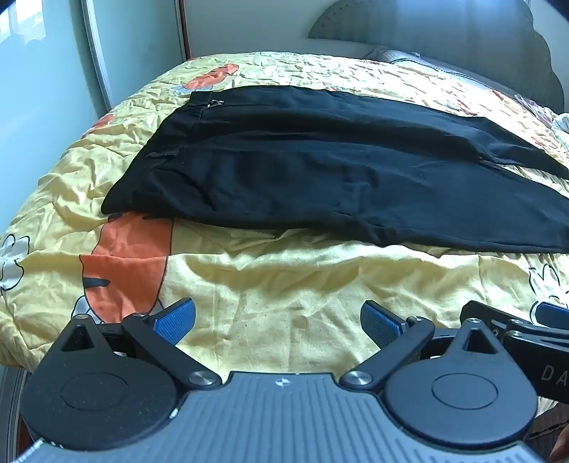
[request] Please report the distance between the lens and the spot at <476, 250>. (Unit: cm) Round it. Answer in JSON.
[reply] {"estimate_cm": 20}
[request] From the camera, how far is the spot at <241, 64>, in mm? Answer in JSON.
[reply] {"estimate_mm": 585}
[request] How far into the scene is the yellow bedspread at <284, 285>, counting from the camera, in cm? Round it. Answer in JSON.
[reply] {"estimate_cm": 18}
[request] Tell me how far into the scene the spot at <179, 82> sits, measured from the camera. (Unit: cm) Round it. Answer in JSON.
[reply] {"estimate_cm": 49}
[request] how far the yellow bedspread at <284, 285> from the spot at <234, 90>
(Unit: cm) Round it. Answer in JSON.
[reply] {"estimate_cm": 38}
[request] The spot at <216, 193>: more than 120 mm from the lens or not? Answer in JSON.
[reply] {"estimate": true}
